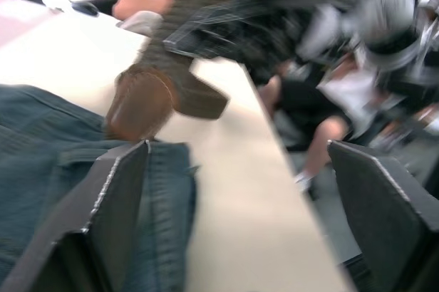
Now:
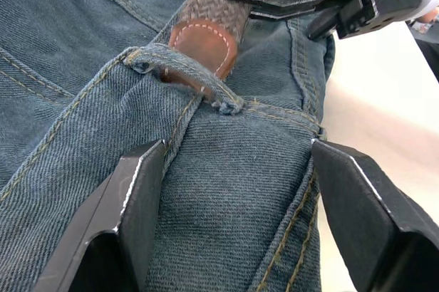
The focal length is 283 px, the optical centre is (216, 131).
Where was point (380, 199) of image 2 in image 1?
on the gripper
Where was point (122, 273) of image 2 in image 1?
on the gripper
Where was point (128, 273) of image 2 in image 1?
on the gripper
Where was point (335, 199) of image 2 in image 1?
on the gripper
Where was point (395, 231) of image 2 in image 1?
on the gripper
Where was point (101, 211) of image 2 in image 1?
on the gripper
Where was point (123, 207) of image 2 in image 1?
on the gripper
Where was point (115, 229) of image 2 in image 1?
on the gripper
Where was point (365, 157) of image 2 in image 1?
on the gripper
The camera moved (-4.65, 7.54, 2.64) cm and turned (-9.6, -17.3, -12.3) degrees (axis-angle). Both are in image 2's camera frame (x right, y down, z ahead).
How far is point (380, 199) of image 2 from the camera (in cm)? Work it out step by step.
Match in image 1: it moves with the camera, so can't triangulate
Depth ≈ 6.2 cm
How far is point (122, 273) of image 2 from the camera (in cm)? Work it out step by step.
Match in image 1: it moves with the camera, so can't triangulate
Depth ≈ 6.1 cm
